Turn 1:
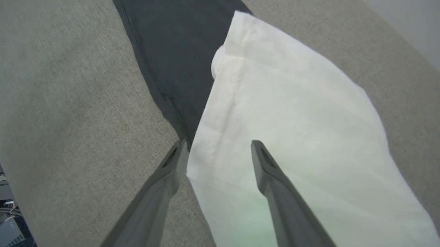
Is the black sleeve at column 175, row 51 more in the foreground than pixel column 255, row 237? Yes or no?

no

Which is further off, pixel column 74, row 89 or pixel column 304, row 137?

pixel column 74, row 89

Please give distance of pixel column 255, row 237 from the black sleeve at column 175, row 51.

roughly 17 cm

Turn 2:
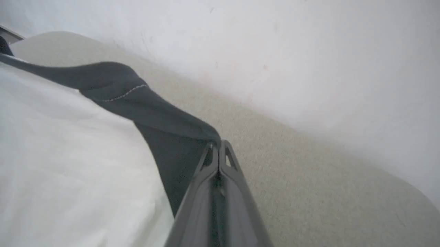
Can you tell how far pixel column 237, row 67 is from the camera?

roughly 44 cm

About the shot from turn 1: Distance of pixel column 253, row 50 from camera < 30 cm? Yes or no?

yes

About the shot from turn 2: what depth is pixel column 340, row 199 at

roughly 26 cm

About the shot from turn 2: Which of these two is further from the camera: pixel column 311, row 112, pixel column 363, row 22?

pixel column 311, row 112

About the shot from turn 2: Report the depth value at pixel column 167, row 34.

roughly 47 cm

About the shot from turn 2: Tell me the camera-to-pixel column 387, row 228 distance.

roughly 25 cm

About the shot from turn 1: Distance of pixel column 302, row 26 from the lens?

roughly 19 cm

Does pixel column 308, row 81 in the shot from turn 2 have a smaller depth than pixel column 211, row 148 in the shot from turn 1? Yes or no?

no

